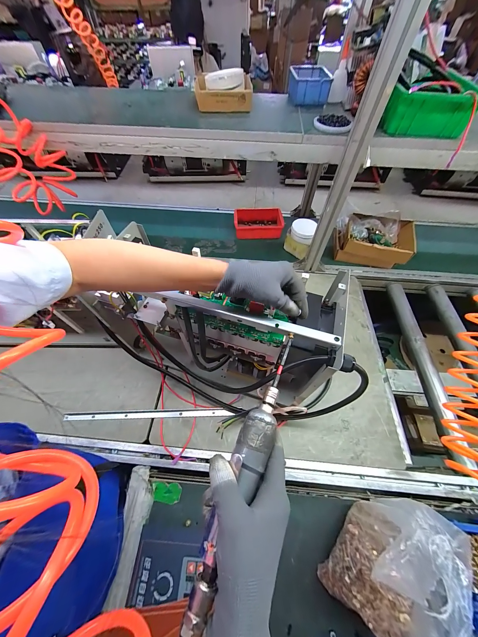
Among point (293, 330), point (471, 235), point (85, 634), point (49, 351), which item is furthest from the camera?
point (471, 235)

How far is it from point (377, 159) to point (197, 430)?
814 mm

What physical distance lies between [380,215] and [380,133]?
39.0 centimetres

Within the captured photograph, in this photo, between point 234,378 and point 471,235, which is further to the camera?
point 471,235

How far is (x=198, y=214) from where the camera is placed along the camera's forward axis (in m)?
1.021

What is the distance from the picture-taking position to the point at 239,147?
544 mm

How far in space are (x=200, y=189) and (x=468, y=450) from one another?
51.99 inches

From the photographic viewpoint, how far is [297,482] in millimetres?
483

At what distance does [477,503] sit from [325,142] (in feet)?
2.829

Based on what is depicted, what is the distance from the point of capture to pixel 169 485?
454mm

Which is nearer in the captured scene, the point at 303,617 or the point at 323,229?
the point at 303,617

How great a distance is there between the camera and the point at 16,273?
0.222 m

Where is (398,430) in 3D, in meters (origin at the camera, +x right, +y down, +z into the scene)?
(0.399, 0.280, 0.546)

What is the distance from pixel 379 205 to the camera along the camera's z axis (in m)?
1.084

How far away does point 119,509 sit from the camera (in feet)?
1.516

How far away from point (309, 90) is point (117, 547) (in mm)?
1135

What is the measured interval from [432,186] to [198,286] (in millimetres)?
1388

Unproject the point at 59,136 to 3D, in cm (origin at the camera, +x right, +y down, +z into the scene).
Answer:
(-45.8, -46.5, 55.7)

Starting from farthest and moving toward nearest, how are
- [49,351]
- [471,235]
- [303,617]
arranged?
[471,235] → [49,351] → [303,617]

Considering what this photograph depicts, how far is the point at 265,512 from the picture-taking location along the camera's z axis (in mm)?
211

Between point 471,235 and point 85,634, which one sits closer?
point 85,634

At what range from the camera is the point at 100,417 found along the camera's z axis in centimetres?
54.4

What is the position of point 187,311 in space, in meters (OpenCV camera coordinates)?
(-0.097, -0.013, 0.411)
